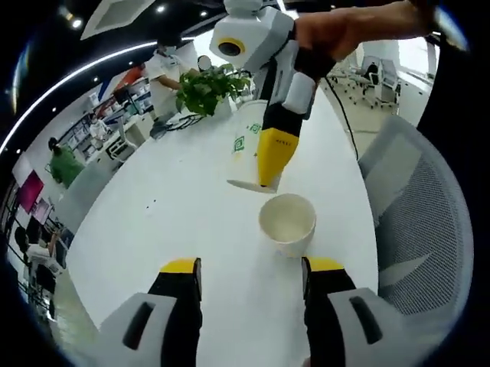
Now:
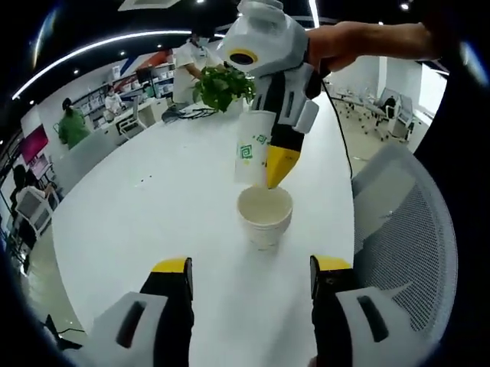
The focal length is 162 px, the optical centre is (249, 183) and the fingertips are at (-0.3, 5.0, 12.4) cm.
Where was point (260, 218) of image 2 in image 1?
[279, 226]
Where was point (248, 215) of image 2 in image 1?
[267, 226]
